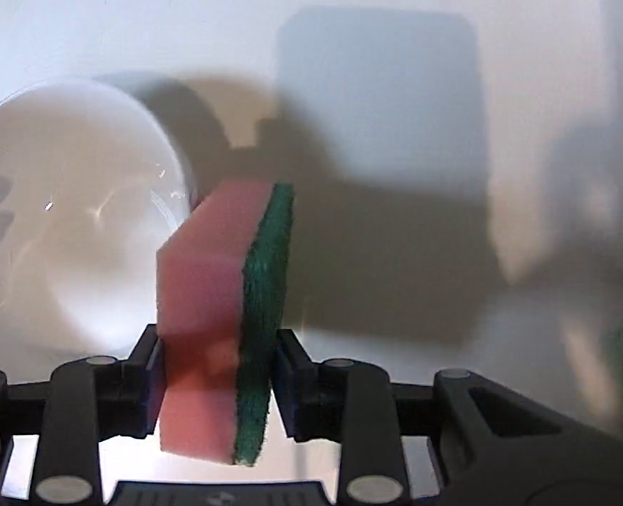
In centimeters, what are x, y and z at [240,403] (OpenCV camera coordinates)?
(-1.6, 3.6, 12.5)

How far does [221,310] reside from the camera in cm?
12.1

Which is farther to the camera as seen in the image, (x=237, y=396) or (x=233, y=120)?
(x=233, y=120)

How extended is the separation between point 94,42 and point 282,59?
5.01 inches

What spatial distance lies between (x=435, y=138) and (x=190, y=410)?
0.19 metres

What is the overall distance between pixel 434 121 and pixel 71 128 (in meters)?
0.18

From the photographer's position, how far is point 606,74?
0.791 ft

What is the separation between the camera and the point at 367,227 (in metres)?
0.26

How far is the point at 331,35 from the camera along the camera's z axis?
27.3cm

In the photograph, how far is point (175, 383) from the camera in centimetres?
12.5

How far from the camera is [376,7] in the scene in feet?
0.88

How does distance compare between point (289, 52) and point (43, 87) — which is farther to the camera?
point (289, 52)

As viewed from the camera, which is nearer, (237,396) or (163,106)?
(237,396)

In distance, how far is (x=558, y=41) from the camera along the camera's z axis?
0.25 m

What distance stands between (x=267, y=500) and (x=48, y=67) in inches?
13.22

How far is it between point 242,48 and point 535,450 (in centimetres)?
26.6

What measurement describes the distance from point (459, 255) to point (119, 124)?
0.577 ft

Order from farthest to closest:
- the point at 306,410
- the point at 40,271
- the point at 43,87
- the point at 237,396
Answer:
the point at 40,271 > the point at 43,87 > the point at 237,396 > the point at 306,410

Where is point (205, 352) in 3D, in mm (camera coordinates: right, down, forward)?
(-24, 24, 123)

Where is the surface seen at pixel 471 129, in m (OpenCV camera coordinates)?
(0.081, -0.060, 0.256)

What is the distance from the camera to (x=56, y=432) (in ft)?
0.23

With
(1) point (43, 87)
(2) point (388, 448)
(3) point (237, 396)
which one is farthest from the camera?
(1) point (43, 87)

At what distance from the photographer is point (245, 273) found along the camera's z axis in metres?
0.12
